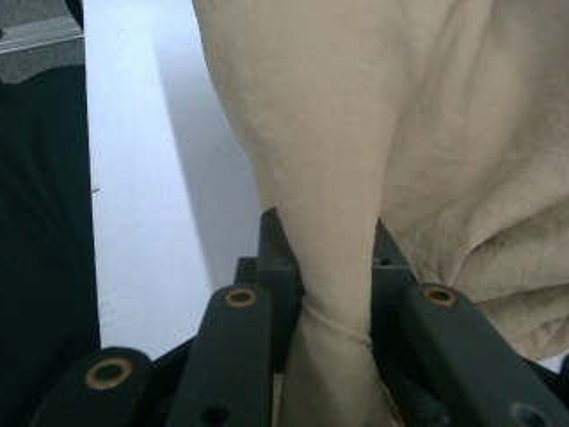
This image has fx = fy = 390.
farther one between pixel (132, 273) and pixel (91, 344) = Pixel (91, 344)
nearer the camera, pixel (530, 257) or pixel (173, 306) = Pixel (530, 257)
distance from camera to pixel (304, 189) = 0.079 metres
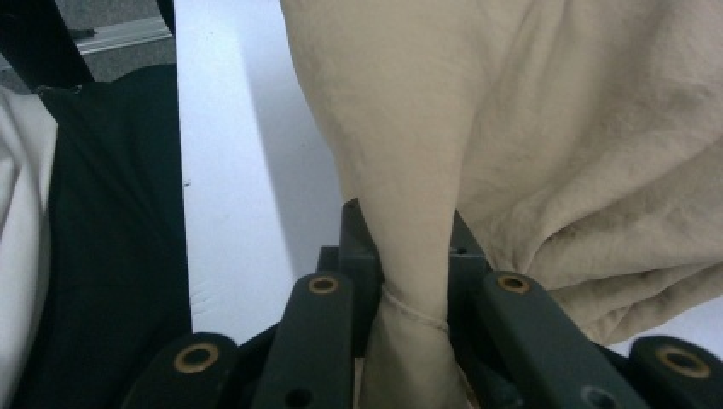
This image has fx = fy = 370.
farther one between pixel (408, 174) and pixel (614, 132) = Pixel (614, 132)
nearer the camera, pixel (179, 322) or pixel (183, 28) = Pixel (183, 28)
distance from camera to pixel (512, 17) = 0.133 metres
